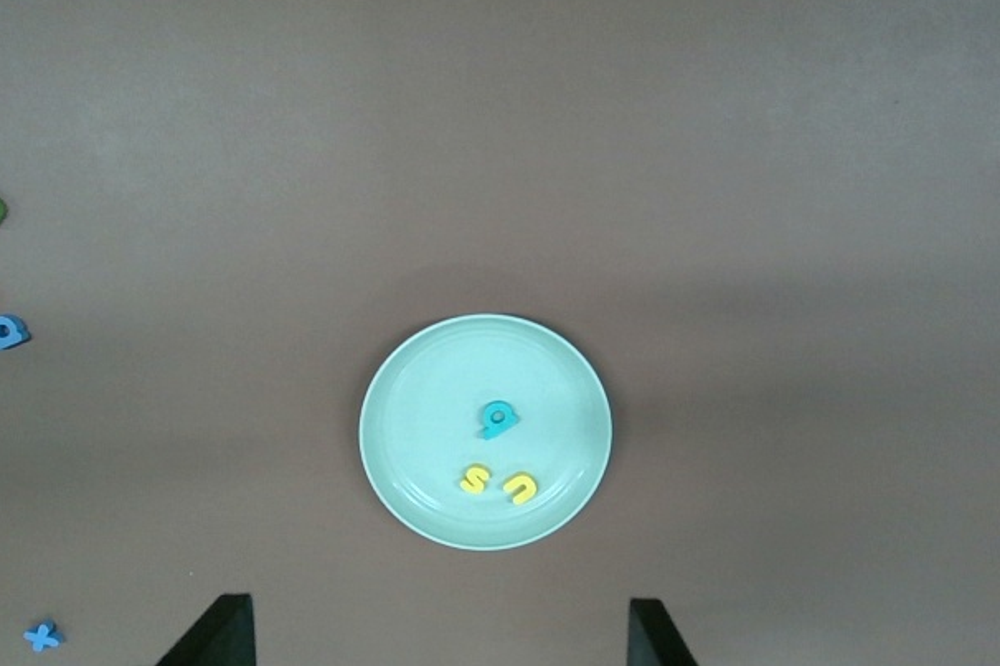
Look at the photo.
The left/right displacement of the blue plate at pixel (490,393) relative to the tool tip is 15 millimetres right.
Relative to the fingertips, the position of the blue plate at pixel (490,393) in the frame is higher.
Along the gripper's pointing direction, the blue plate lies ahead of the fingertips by 352 millimetres.
